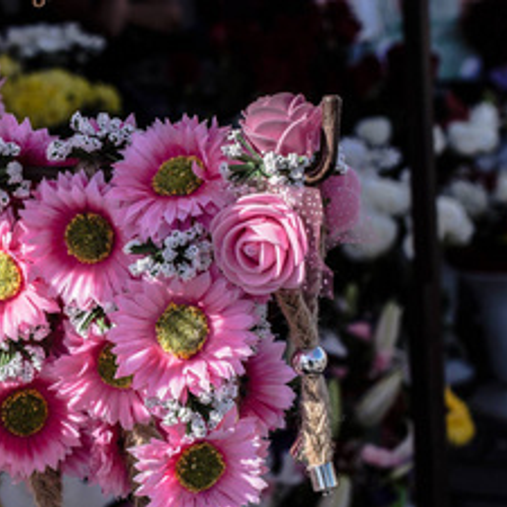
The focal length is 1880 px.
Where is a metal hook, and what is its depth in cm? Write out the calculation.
Position in the image: (327, 140)
Opposite edges: (316, 183), (334, 95)
Size in pixels = √((334 - 316)² + (183 - 95)²) = 90 px
Real size ≈ 3.2 cm
Depth = focal length × real size / size in pixels = 1880 × 3.2 / 90 = 66.8 cm
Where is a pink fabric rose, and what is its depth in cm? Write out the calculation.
Position in the image: (260, 244)
Opposite edges: (237, 201), (287, 287)
Size in pixels = √((287 - 237)² + (287 - 201)²) = 99 px
Real size ≈ 3.6 cm
Depth = focal length × real size / size in pixels = 1880 × 3.6 / 99 = 68.4 cm
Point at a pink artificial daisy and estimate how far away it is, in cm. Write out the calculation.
Position in the image: (181, 334)
Opposite edges: (113, 350), (255, 321)
Size in pixels = √((255 - 113)² + (350 - 321)²) = 145 px
Real size ≈ 5.4 cm
Depth = focal length × real size / size in pixels = 1880 × 5.4 / 145 = 70.0 cm
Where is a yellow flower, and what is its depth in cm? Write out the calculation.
Position in the image: (55, 95)
Opposite edges: (1, 93), (118, 98)
Size in pixels = √((118 - 1)² + (98 - 93)²) = 117 px
Real size ≈ 8.3 cm
Depth = focal length × real size / size in pixels = 1880 × 8.3 / 117 = 133.4 cm
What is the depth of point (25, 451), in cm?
75.0
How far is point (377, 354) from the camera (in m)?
1.298
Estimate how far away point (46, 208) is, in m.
0.713
